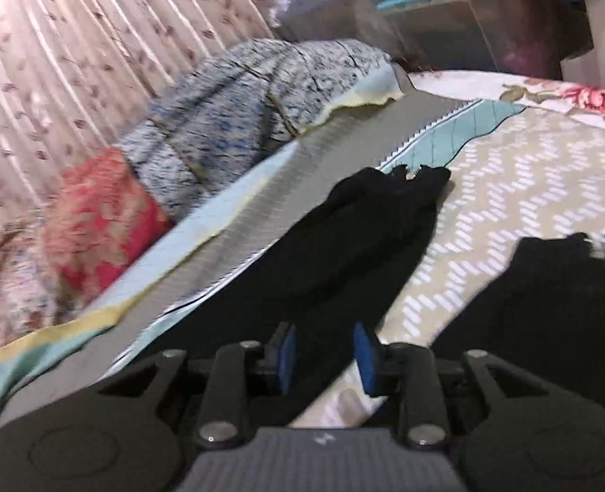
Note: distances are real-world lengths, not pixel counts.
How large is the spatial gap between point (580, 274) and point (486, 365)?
0.13m

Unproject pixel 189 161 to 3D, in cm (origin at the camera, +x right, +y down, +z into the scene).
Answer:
(-18.5, -13.7, 54.7)

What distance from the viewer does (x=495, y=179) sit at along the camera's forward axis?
0.798ft

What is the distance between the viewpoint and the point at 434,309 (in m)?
0.20

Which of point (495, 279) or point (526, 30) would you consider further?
point (526, 30)

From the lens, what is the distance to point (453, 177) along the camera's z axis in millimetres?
278

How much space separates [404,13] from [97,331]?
0.74 m

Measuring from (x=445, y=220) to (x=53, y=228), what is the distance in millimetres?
609

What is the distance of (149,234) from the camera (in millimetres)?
540

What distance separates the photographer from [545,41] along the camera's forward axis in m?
0.34

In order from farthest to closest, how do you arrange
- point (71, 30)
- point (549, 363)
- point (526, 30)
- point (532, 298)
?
point (71, 30) > point (526, 30) > point (532, 298) > point (549, 363)

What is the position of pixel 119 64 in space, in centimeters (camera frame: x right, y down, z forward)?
(-62.2, -60.3, 95.4)

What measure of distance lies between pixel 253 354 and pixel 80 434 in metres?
0.05

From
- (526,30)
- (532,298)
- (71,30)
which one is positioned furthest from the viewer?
(71,30)

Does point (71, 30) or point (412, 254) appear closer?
point (412, 254)

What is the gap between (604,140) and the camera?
19.6 cm

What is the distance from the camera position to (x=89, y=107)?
0.98 m

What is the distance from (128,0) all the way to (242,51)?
64.8cm

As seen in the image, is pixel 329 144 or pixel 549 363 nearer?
pixel 549 363

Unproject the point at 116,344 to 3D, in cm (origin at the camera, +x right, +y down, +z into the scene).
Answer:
(-23.7, 12.4, 39.3)

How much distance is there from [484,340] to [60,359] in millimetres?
583

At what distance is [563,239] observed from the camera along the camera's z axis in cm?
17.0

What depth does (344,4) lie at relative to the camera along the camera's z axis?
706mm
